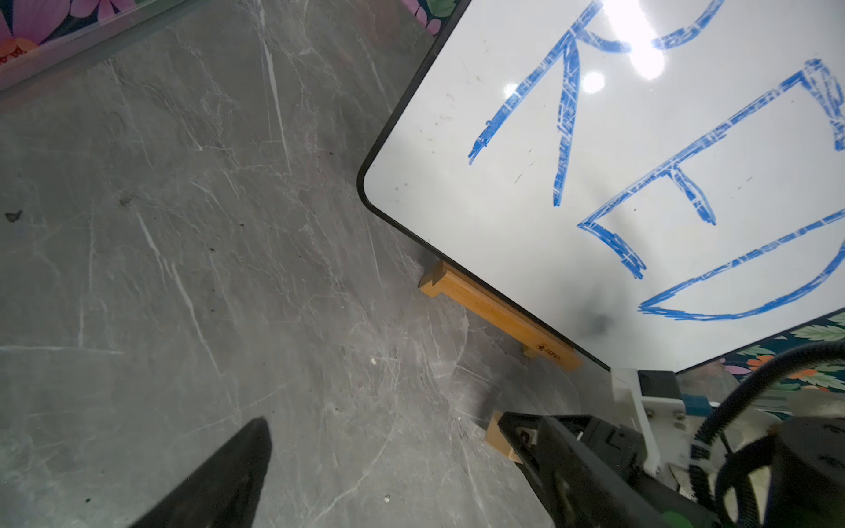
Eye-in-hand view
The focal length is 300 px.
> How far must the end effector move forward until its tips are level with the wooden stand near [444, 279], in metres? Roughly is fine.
approximately 0.16 metres
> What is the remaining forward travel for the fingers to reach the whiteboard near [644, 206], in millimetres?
approximately 154 millimetres
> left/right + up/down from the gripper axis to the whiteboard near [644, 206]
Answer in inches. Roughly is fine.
right 7 inches and up 1 inch
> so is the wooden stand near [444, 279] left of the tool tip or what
no
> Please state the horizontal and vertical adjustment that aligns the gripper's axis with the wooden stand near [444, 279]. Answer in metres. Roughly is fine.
right 0.03 metres and down 0.04 metres
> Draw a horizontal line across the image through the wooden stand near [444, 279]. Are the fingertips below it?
yes
